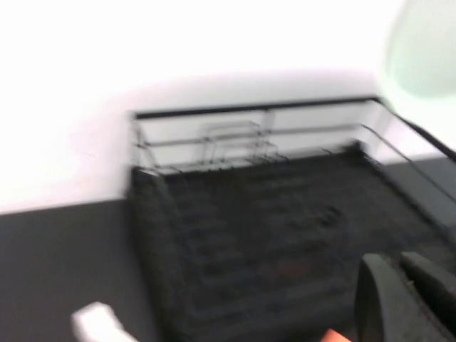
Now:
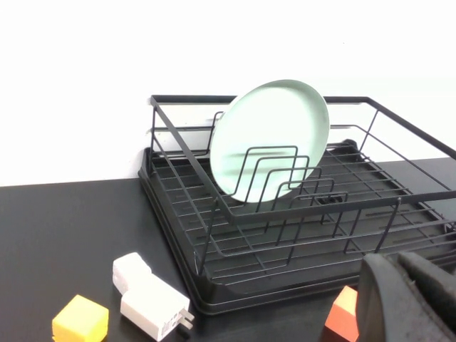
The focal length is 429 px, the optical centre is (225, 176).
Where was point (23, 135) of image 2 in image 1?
out of view
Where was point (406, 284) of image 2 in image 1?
on the gripper
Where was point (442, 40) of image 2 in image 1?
out of view
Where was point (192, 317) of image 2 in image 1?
out of view
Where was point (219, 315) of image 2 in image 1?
out of view
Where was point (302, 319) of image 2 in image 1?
out of view
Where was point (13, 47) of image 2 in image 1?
out of view
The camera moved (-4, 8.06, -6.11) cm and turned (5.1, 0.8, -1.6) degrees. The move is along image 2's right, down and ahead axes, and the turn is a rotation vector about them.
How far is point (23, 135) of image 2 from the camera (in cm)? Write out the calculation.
Match in image 1: out of view, so can't triangulate
Estimated depth ≈ 61.2 cm
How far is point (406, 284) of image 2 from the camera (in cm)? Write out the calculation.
Match in image 1: it moves with the camera, so can't triangulate
Estimated depth ≈ 9.2 cm
